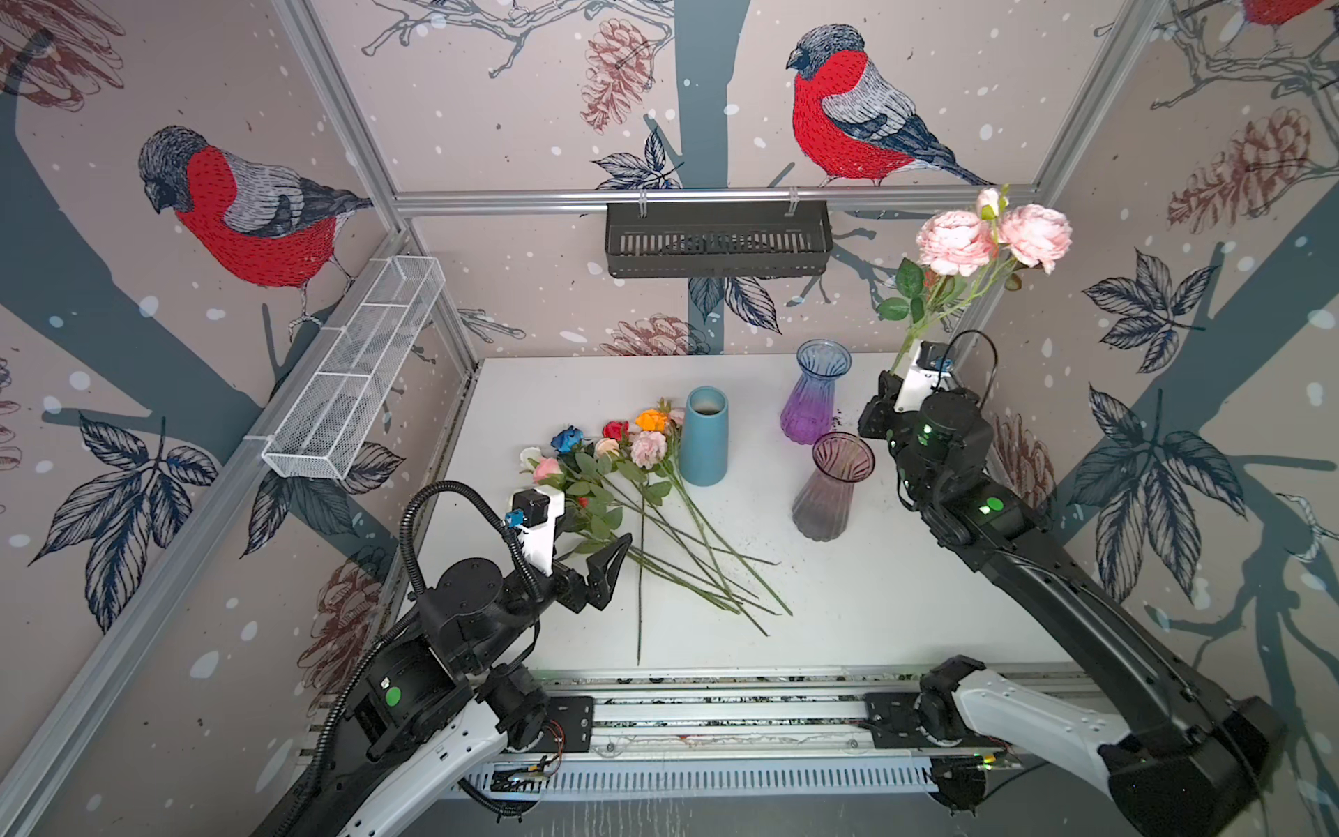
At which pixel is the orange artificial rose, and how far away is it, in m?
(654, 420), 1.071 m
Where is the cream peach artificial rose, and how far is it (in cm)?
(604, 445), 103.6 cm
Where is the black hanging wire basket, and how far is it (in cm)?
(776, 238), 110.4 cm
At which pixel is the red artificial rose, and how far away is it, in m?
(612, 430), 1.069 m
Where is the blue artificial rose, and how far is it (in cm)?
(567, 439), 102.5 cm
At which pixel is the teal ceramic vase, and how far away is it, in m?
(706, 427), 0.885 m
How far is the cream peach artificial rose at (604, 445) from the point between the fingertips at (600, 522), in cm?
39.7
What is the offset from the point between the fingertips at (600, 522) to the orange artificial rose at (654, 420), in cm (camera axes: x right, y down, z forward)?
4.4, -11.7, 42.3
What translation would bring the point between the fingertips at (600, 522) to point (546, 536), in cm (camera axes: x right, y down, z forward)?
-4.0, -1.0, -10.4
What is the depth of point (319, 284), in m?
0.81
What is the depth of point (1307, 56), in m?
0.54
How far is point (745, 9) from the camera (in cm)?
77.8
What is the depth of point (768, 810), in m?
0.68
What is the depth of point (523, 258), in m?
1.09
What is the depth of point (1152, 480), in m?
0.72
